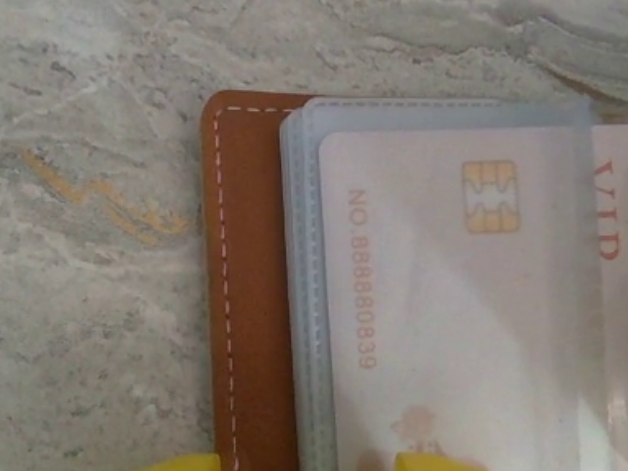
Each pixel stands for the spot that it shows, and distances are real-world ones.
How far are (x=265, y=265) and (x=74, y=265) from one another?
3.0 centimetres

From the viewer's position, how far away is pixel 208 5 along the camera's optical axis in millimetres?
117

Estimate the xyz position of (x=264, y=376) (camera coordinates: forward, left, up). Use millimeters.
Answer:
(101, 8, -22)

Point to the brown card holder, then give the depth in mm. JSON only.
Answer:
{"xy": [247, 347], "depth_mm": 101}

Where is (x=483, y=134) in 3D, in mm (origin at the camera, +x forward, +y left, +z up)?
(107, -28, 17)

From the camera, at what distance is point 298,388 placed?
3.92 inches

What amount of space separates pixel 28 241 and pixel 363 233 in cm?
5.3

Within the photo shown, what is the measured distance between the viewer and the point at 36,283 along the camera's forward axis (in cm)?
9.9

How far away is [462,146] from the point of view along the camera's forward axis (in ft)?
0.346

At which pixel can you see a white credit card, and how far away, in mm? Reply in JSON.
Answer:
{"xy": [473, 329], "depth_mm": 101}

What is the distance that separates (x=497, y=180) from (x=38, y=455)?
0.083 meters

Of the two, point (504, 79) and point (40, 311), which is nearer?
point (40, 311)

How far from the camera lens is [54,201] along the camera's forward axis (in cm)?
10.2

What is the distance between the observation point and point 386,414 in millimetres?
96

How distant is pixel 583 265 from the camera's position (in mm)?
106

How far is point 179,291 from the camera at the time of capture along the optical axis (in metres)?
0.104

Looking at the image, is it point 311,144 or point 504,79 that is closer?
point 311,144

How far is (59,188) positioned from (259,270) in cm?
3.5
